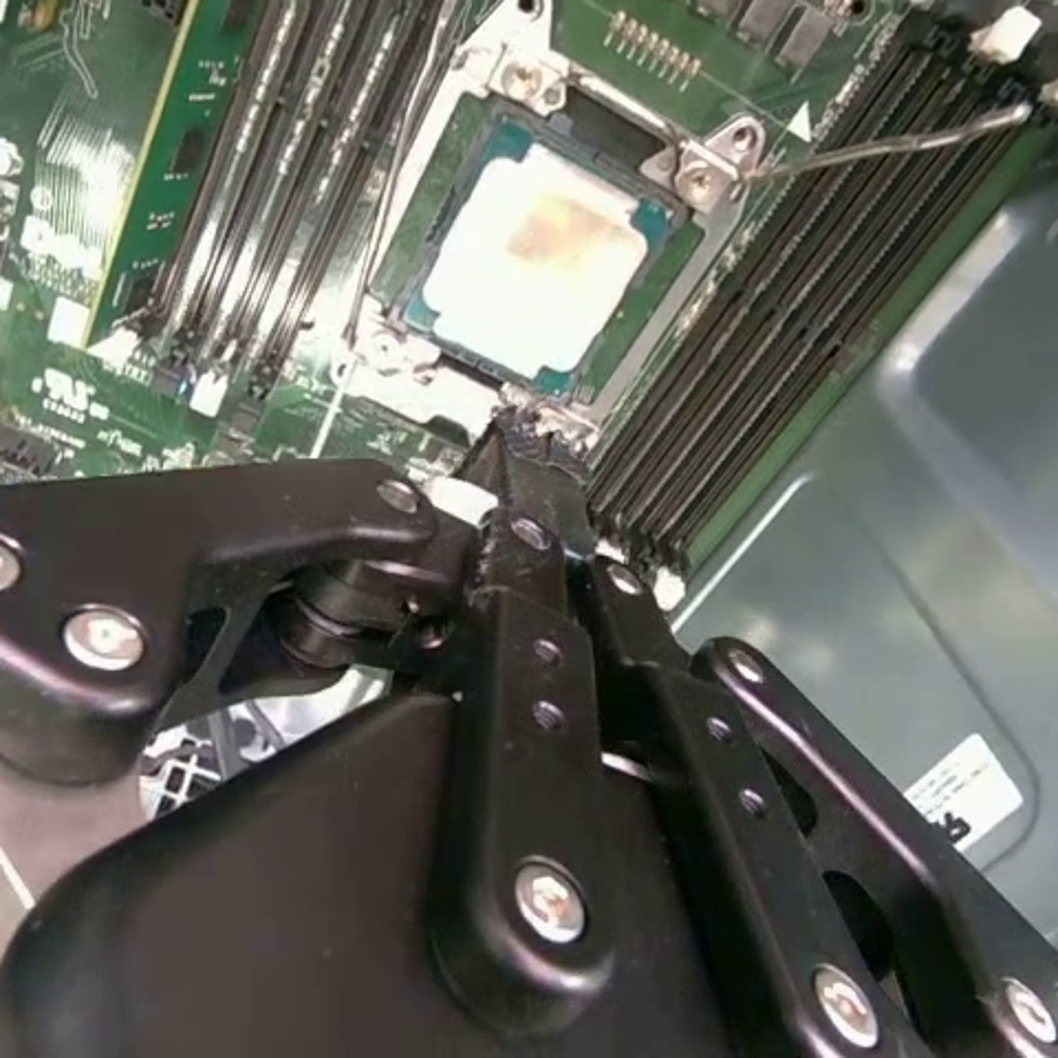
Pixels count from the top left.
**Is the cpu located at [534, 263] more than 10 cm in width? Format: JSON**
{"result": false}

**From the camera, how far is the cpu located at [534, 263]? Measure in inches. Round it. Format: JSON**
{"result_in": 8}

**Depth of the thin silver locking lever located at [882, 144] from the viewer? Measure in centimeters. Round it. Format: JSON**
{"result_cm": 19}

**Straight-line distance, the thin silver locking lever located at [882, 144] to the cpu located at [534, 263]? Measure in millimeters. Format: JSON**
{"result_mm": 79}

